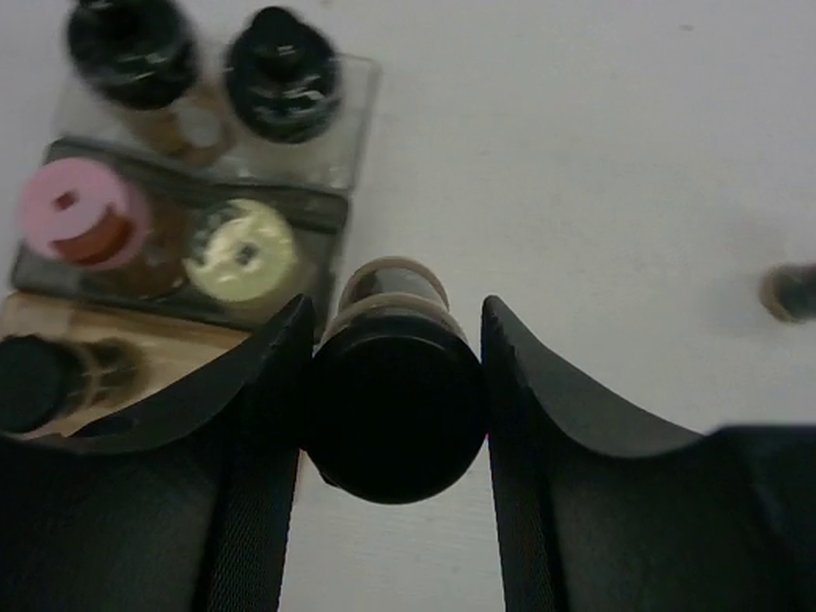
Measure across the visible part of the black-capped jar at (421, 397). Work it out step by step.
Physical size ≈ 3.8 cm
Edges: (320, 346), (486, 430)
Size in pixels = √((486 − 320)² + (430 − 346)²) = 186 px
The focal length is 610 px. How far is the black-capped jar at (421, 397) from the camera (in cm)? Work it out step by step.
Depth = focal length × physical size / size in pixels = 610 × 3.8 / 186 = 12.5 cm
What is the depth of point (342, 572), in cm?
35.3
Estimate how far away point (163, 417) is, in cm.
8.0
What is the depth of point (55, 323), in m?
0.305
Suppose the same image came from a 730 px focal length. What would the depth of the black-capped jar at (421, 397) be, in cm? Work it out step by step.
Depth = focal length × physical size / size in pixels = 730 × 3.8 / 186 = 14.9 cm
